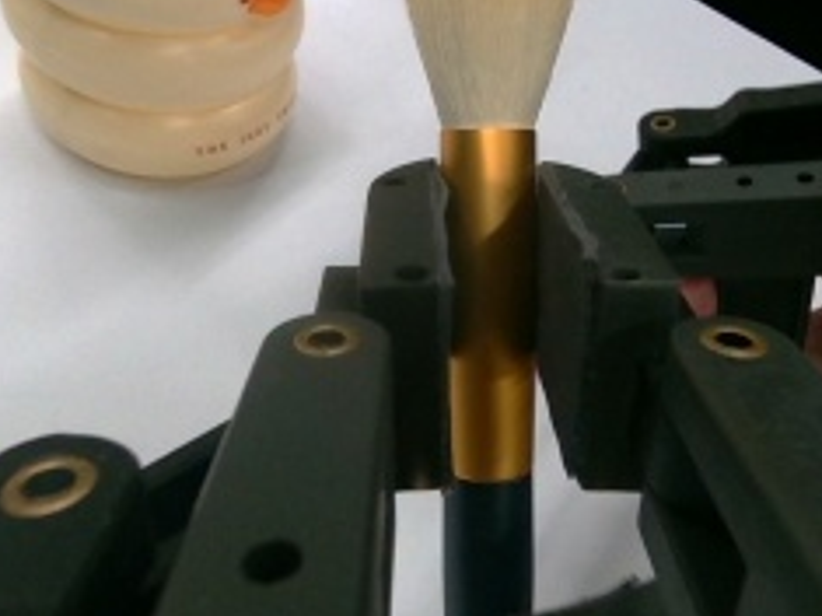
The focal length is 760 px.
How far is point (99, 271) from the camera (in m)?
0.260
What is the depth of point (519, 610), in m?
0.101
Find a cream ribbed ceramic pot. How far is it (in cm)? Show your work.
Location: (152, 8)
Edges: (12, 29), (299, 29)
Size in pixels = 299 − 12 = 287 px
True size ≈ 9.2 cm
Distance = focal length × true size ÷ size in pixels = 760 × 9.2 ÷ 287 = 24.4 cm
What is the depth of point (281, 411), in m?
0.065
